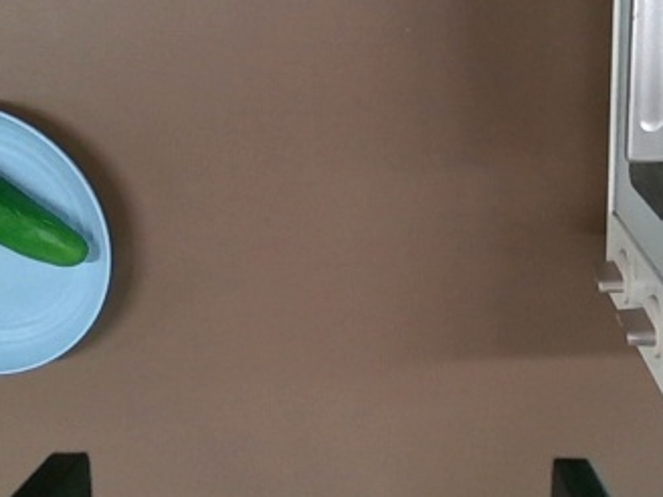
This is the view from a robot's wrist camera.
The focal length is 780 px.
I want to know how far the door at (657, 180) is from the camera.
~43.3 centimetres
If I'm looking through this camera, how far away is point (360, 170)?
~59.6 centimetres
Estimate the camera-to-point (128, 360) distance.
~67.5 centimetres
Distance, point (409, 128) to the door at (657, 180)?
~20.3 centimetres
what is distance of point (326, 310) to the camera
~64.3 centimetres
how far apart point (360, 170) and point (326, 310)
~12.2 centimetres
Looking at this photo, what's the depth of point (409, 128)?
~58.1 centimetres
